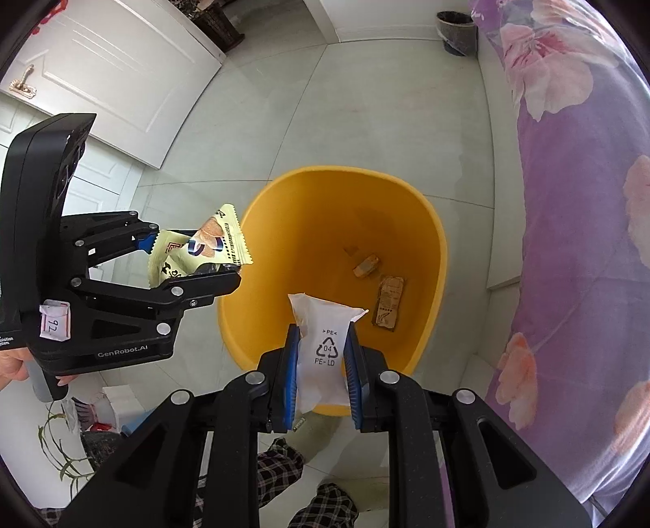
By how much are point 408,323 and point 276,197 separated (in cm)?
27.1

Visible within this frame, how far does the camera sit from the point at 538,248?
139mm

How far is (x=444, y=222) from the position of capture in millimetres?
542

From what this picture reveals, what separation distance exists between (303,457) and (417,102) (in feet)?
3.422

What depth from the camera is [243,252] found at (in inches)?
6.08

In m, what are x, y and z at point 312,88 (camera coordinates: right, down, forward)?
(-0.047, -0.676, 0.768)

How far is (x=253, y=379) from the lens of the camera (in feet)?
0.252

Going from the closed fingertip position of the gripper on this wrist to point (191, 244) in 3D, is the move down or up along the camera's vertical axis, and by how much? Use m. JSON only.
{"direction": "up", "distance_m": 0.050}

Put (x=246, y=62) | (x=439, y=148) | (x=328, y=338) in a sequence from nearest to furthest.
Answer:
(x=328, y=338) < (x=439, y=148) < (x=246, y=62)

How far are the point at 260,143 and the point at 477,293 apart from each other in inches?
32.36

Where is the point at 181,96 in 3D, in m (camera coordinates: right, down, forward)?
(-0.805, -0.966, 0.983)

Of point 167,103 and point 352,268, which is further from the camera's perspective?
point 167,103

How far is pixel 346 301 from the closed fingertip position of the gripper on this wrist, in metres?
0.311

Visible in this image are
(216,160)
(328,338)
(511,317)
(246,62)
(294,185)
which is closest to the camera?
(328,338)

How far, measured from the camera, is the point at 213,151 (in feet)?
2.933

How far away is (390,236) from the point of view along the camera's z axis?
1.150 feet

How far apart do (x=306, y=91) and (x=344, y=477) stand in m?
1.270

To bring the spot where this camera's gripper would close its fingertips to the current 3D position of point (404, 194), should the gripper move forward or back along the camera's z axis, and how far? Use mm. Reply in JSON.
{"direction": "forward", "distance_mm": 77}

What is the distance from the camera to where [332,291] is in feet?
1.457

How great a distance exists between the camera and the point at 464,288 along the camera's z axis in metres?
0.501

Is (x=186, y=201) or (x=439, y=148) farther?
(x=186, y=201)

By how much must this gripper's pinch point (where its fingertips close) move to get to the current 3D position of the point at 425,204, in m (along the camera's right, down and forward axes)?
(0.081, -0.089, 0.059)

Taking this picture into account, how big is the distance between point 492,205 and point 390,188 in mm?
462

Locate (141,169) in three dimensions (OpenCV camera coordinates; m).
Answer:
(-1.130, -0.605, 1.150)

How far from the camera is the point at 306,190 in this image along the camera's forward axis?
0.271 m

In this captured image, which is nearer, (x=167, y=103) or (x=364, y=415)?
(x=364, y=415)

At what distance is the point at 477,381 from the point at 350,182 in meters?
0.440
